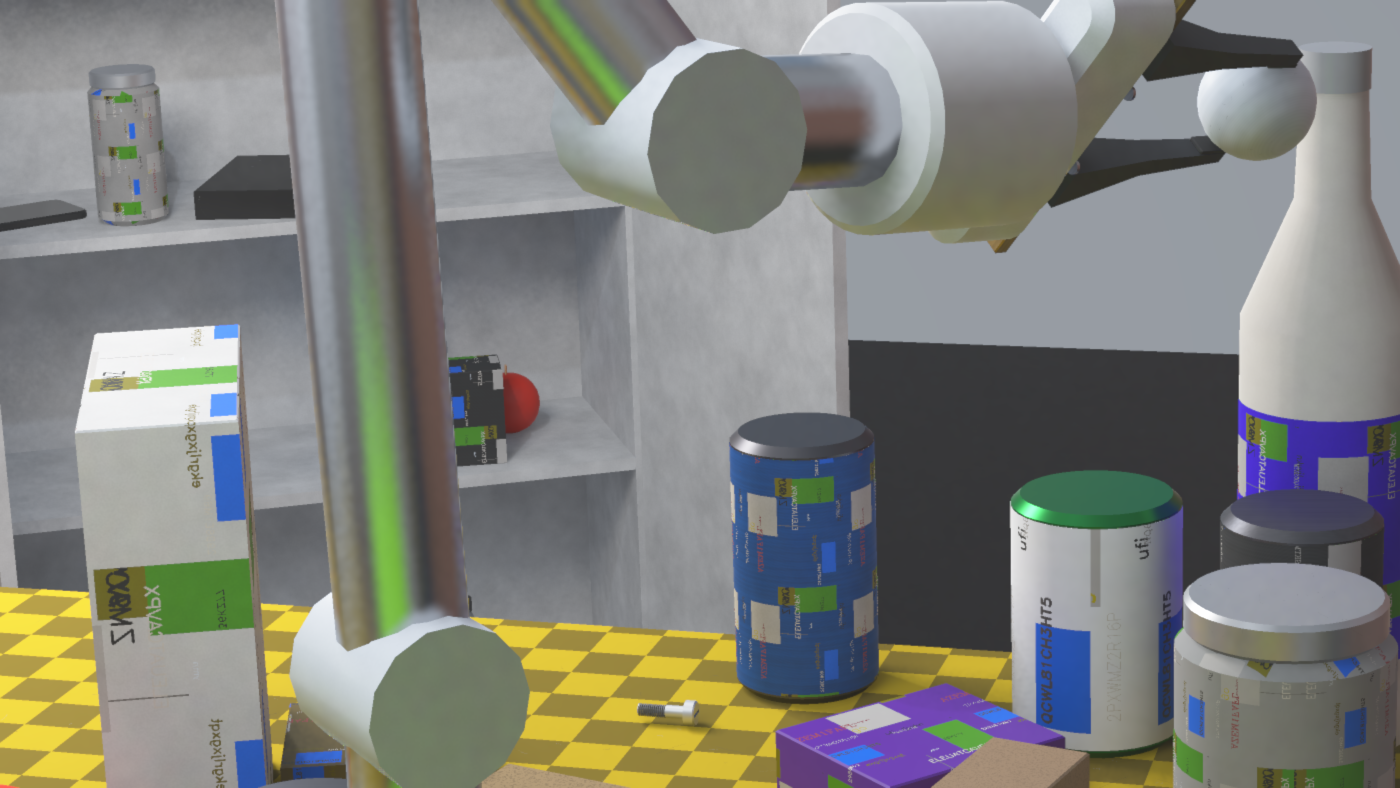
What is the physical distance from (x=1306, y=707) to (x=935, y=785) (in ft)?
0.510

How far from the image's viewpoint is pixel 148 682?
120.5 centimetres

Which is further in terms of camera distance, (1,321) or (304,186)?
(1,321)

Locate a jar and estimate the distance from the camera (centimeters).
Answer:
(1285, 680), 114.7 centimeters

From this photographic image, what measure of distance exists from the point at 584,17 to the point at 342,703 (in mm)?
213

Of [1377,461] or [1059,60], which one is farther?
[1377,461]

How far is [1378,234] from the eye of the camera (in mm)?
1310

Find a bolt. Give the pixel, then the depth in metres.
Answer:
[672,711], 1.407 metres

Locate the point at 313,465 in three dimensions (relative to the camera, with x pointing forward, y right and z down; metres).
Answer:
(3.178, -0.392, 0.072)

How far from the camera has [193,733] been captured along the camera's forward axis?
121.3 centimetres

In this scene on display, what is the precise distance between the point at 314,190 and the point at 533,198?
7.253 ft

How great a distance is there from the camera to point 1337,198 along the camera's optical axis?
1304 mm

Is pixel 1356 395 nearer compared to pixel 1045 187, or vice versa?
pixel 1045 187

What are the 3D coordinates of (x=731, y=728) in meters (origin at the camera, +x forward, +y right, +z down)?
(1.403, 0.014, 0.150)

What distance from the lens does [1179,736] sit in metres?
1.188

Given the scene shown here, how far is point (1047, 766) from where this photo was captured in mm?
1239

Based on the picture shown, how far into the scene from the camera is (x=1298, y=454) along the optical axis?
131.5 cm

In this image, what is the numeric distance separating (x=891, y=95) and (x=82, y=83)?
7.780ft

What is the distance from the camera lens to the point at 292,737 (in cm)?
132.9
